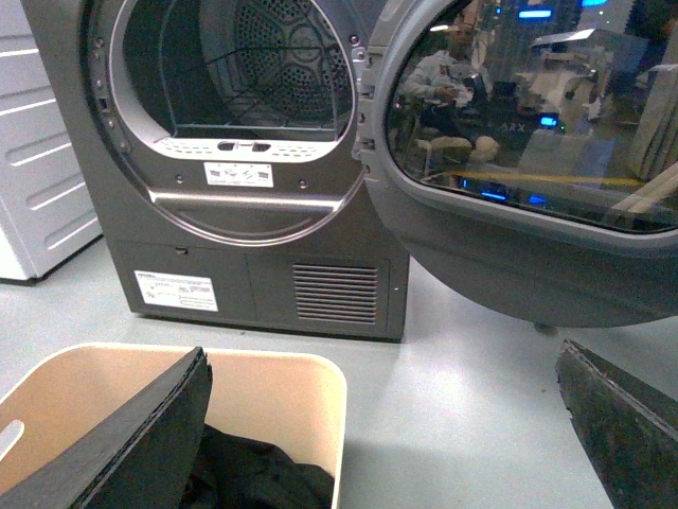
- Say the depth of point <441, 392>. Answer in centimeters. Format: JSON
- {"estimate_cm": 75.1}
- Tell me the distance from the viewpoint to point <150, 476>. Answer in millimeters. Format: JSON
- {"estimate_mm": 75}
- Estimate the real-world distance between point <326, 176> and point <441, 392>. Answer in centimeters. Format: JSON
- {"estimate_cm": 43.0}
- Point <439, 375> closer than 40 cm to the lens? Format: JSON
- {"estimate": false}
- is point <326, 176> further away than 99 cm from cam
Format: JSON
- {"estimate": false}
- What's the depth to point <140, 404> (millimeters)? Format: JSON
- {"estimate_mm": 78}
